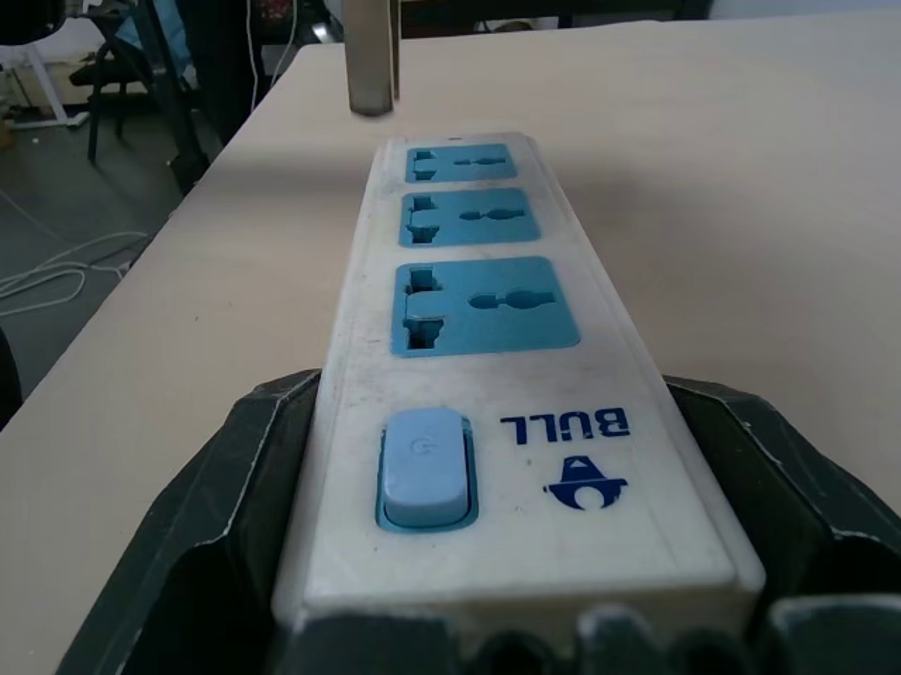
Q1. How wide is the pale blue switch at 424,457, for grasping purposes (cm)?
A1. 1.0 cm

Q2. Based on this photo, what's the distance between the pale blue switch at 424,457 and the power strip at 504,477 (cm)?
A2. 1.0 cm

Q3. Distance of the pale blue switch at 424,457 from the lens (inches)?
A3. 2.8 in

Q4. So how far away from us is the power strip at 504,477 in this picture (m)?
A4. 0.070 m

